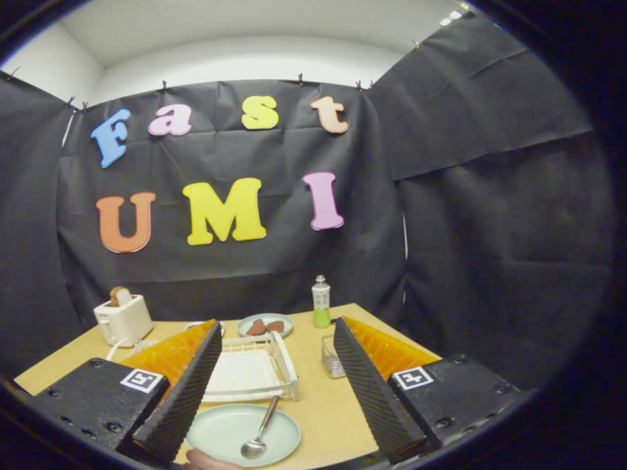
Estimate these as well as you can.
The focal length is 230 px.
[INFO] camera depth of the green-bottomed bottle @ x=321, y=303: 70.2 cm
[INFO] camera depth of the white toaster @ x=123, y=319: 46.4 cm
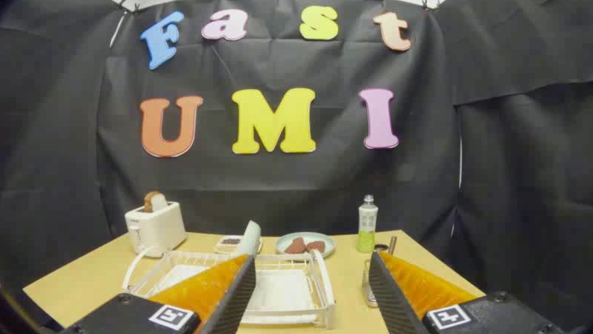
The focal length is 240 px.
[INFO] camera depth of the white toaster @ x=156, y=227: 59.3 cm
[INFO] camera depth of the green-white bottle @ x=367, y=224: 67.6 cm
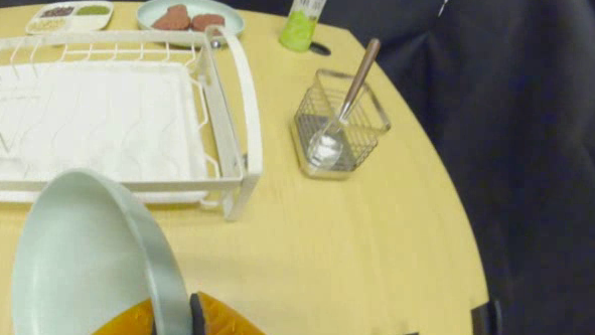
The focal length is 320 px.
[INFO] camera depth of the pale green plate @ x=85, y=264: 16.2 cm
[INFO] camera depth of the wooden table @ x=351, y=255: 31.9 cm
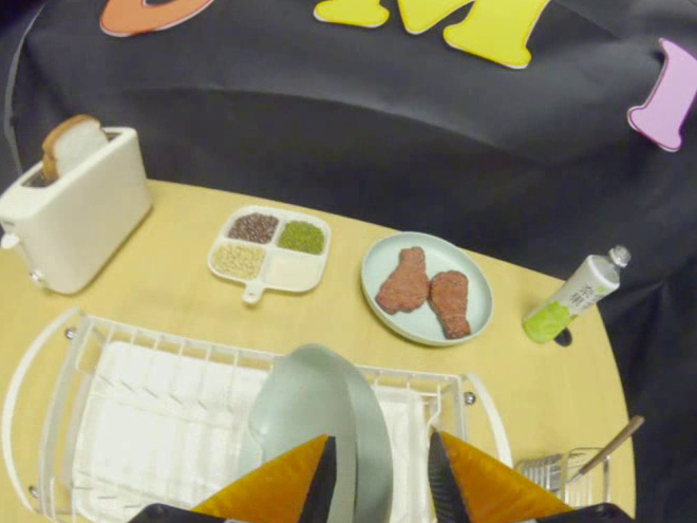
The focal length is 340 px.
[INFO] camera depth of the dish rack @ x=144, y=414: 26.0 cm
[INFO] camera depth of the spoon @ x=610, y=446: 18.0 cm
